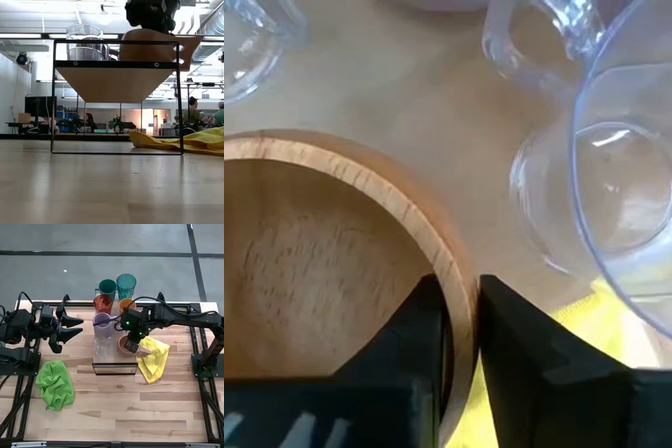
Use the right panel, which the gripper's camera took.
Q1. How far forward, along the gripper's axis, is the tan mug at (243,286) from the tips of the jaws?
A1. Roughly 18 millimetres ahead of the tips.

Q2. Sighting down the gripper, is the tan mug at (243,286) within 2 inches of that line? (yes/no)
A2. No

